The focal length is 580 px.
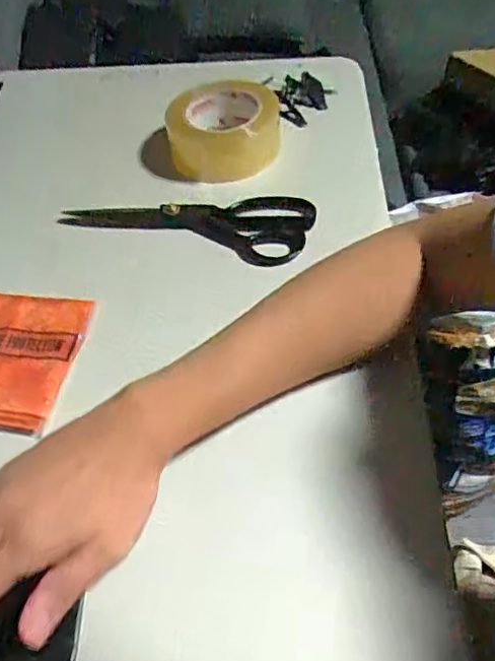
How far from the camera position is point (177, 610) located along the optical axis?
1.198 feet

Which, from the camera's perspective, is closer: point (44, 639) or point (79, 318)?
point (44, 639)

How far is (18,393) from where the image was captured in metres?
0.433

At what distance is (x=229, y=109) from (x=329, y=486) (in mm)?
416

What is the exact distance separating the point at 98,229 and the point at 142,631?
35.6cm

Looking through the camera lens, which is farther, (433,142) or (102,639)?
(433,142)

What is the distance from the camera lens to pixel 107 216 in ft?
1.798

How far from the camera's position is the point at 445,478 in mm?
969

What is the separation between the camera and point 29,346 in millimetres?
462

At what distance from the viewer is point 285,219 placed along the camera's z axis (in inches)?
21.14

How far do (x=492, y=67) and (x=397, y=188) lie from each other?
0.355m

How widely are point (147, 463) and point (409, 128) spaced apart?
1018mm

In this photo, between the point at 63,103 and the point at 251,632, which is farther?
the point at 63,103

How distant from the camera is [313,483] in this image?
0.421 metres

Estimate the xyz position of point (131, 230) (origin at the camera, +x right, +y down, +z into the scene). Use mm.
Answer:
(-112, -96, 553)

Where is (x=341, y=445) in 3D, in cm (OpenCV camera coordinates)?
(6.9, 8.4, 43.5)

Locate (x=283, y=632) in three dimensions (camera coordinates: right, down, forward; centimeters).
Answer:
(2.3, 19.1, 37.5)

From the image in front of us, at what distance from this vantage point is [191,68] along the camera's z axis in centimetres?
72.4

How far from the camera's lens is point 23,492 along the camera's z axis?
330 millimetres

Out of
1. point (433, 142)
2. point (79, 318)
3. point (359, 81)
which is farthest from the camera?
point (433, 142)

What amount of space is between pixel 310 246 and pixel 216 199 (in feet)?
0.445

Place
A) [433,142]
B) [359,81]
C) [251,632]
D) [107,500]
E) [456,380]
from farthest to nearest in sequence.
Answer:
[433,142] → [456,380] → [359,81] → [251,632] → [107,500]

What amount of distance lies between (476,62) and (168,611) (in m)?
1.292
